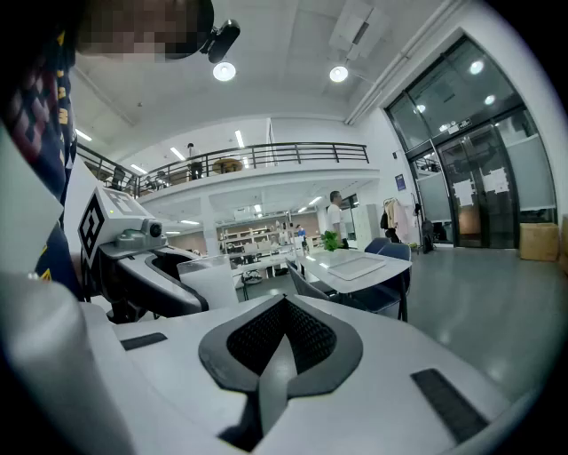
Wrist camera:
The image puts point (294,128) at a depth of 3.85 meters.
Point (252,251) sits 3.30 meters from the camera.
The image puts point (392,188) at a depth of 3.40 meters.
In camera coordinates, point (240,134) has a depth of 4.72 meters.
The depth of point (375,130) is 3.38 meters.
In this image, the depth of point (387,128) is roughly 2.94 meters.
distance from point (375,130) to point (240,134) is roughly 5.08 meters
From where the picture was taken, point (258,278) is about 3.51 meters away.
